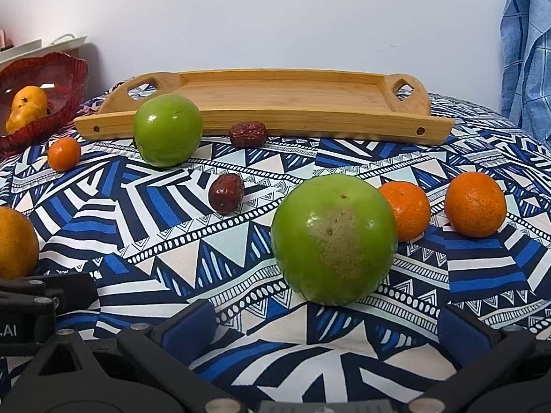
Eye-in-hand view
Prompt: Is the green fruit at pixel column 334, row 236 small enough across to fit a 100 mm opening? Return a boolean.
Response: true

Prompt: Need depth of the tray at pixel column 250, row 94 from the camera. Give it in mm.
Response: 407 mm, roughly.

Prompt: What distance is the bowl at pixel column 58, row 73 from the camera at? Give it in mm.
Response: It's about 396 mm away.

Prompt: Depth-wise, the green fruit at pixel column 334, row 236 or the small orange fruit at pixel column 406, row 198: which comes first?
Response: That would be the green fruit.

